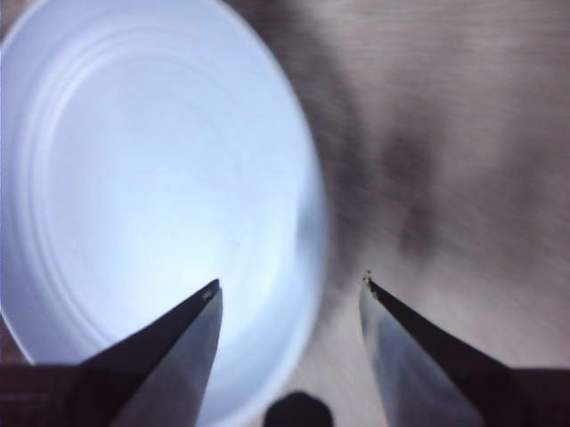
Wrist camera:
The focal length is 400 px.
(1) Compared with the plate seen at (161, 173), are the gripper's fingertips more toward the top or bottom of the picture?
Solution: bottom
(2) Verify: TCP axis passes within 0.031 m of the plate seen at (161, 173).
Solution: no
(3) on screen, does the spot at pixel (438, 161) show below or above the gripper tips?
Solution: above
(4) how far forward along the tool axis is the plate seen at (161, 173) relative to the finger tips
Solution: 0.082 m
